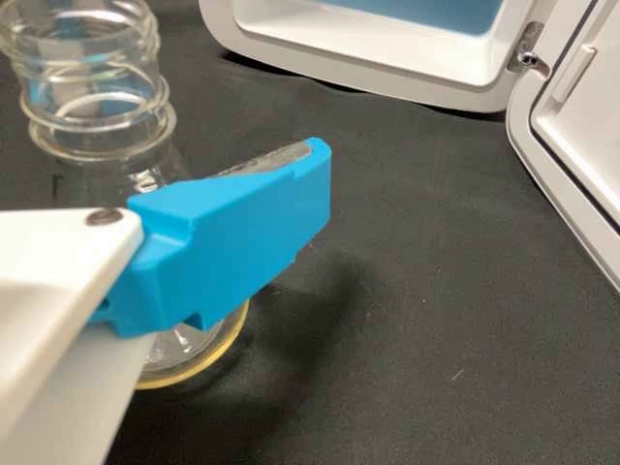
flask visible? Answer in JSON. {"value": true}
How far away does the point at (99, 174) sit from the point where this was shot (m)? Answer in JSON. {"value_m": 0.118}
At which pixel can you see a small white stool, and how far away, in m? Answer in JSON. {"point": null, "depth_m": null}
Find out if the point at (367, 383) is farther than 0.4 meters from the camera
Answer in JSON. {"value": false}
